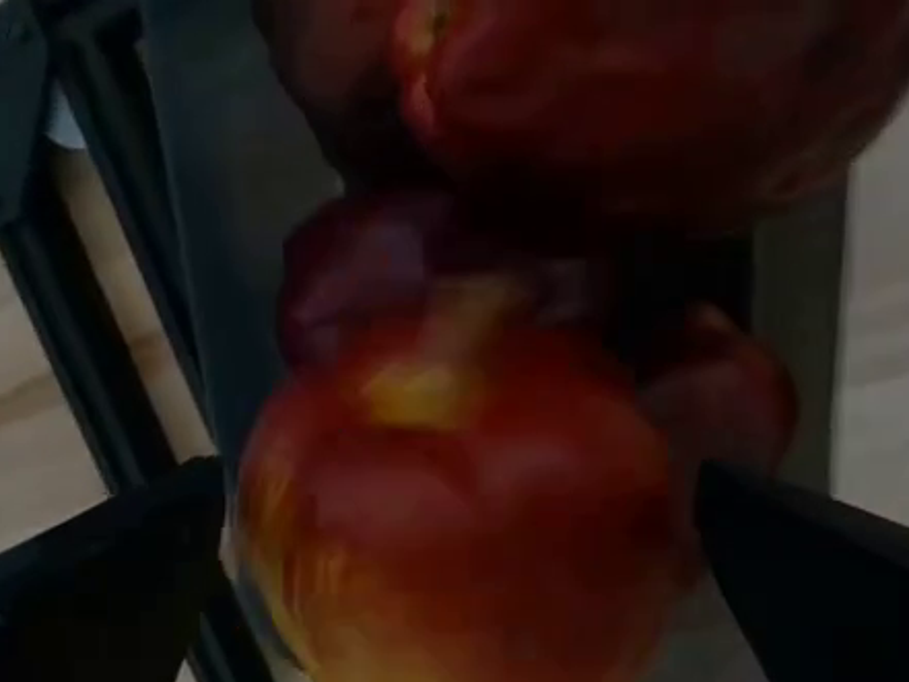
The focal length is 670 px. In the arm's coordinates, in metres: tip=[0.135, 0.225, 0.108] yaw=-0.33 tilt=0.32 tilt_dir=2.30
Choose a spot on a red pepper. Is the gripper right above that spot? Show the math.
Red pepper: pixel (454, 514)
Where the gripper would land: (470, 494)
Offset right in the image ≈ 0.001 m
Offset up in the image ≈ 0.004 m
Image right, in the arm's axes = (cos(yaw), sin(yaw)) = (cos(-0.33), sin(-0.33)) = (0.946, -0.324)
Image up, in the arm's axes = (-sin(yaw), cos(yaw)) = (0.324, 0.946)
Move = offset right * image right + offset up * image up = 0.001 * (0.946, -0.324) + 0.004 * (0.324, 0.946) = (0.002, 0.003) m
Goal = tip + move = (0.135, 0.225) + (0.002, 0.003) = (0.137, 0.228) m
Length of the move = sqrt(0.002^2 + 0.003^2) = 0.004 m
Lined up (within 0.02 m)? 0.004 < 0.02, so yes
